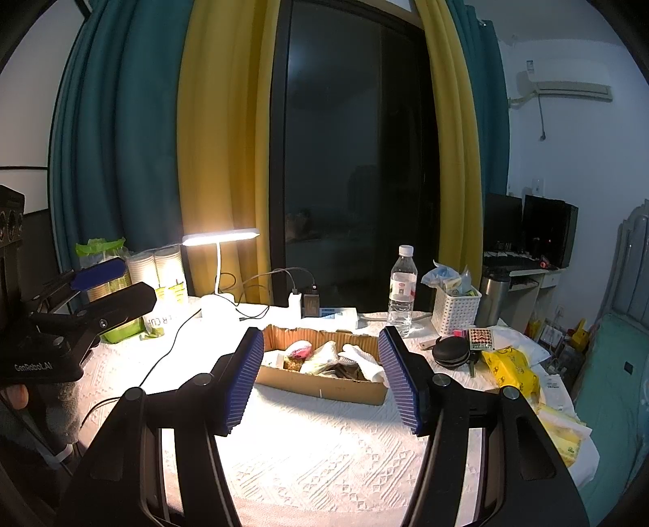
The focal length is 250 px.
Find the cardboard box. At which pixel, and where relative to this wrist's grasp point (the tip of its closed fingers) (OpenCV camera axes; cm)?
[324,379], offset (0.5, 14.8, 24.5)

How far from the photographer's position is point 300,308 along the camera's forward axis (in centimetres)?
62.3

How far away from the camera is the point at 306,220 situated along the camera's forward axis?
1.02m

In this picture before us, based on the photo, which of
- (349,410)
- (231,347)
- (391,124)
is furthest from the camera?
(391,124)

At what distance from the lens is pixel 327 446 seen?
1.002 feet

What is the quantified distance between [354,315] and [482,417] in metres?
0.59

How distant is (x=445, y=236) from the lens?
1.02 m

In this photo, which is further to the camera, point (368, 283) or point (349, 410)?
point (368, 283)

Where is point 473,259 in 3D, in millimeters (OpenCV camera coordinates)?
(748, -26, 1066)

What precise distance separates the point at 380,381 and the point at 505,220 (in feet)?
5.32

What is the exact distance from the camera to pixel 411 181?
1.12m

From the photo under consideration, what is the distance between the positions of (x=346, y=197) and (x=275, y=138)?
15.30 inches

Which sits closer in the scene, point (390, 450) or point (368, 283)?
point (390, 450)

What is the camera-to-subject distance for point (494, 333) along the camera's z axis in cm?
48.2

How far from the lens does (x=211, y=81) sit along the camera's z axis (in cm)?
53.0

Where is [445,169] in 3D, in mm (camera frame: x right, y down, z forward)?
(546, -419, 940)

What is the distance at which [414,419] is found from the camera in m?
0.07

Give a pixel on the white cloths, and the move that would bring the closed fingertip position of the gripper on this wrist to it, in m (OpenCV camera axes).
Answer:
(362,358), offset (0.066, 0.114, 0.249)

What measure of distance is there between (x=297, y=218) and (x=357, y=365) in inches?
28.32
